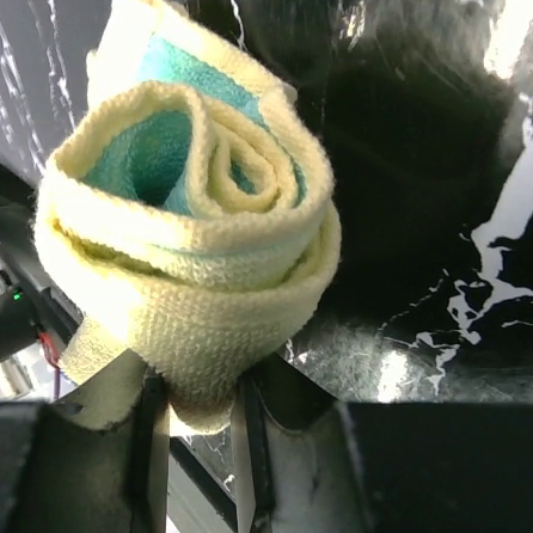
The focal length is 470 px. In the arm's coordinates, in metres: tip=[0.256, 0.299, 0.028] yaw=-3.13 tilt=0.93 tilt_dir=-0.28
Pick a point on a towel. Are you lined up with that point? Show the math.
Towel: pixel (187, 224)
Going straight down, the gripper lands at: (247, 293)
Error right in the image ≈ 0.038 m, after correcting for the viewing angle (in raw pixels, the point is left of the landing spot)
Error up in the image ≈ 0.067 m
Image right, in the arm's axes = (cos(yaw), sin(yaw)) = (cos(-3.13), sin(-3.13)) = (-1.000, -0.012)
Image up, in the arm's axes = (-sin(yaw), cos(yaw)) = (0.012, -1.000)
Move = error right · image right + error up · image up = 0.038 · (-1.000, -0.012) + 0.067 · (0.012, -1.000) = (-0.037, -0.067) m
Goal = tip + move = (0.256, 0.299) + (-0.037, -0.067) = (0.219, 0.232) m
Length of the move = √((-0.037)² + (-0.067)²) = 0.077 m
Lined up (within 0.02 m)? 0.077 ≥ 0.02, so no
